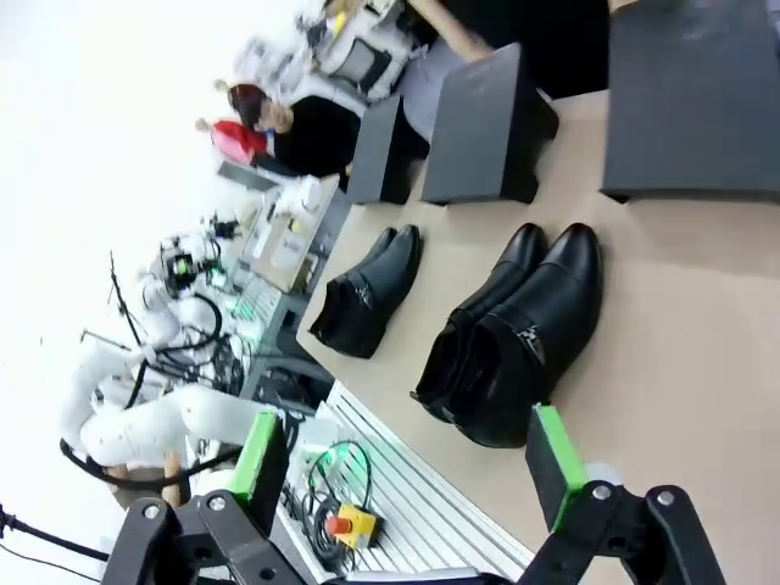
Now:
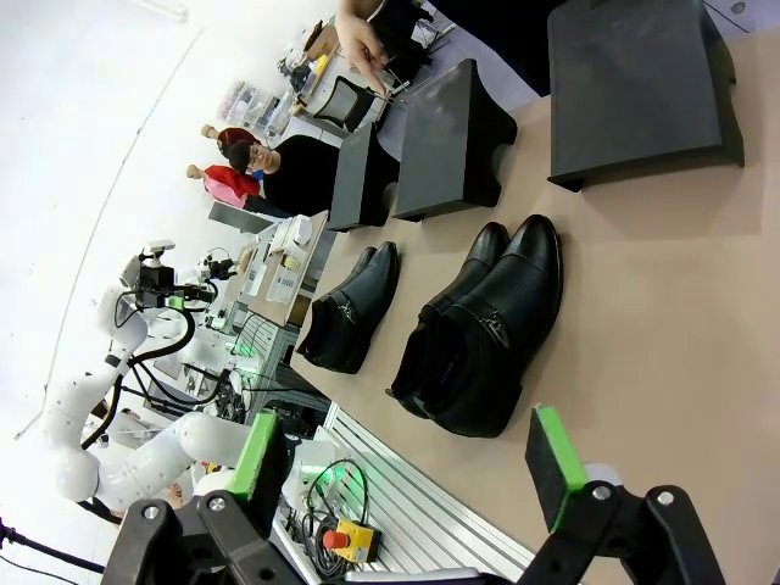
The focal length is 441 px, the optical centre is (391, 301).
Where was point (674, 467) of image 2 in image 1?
[697, 504]
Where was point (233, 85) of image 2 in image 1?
[248, 42]
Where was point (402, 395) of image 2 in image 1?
[427, 400]
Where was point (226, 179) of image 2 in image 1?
[234, 134]
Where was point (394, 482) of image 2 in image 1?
[398, 468]
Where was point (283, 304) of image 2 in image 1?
[288, 269]
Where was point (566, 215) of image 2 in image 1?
[608, 224]
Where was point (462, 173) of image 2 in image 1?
[500, 167]
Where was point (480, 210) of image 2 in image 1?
[514, 204]
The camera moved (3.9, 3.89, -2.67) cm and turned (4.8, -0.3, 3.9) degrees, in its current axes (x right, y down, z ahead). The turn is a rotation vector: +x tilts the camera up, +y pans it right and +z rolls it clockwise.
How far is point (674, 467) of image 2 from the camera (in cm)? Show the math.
Same point in image 1: (697, 504)
Lens distortion: too large to triangulate
Depth by eye ≈ 28.7 cm
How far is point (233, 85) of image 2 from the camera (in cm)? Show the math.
Same point in image 1: (248, 42)
Lens distortion: too large to triangulate
Depth by eye ≈ 500.1 cm
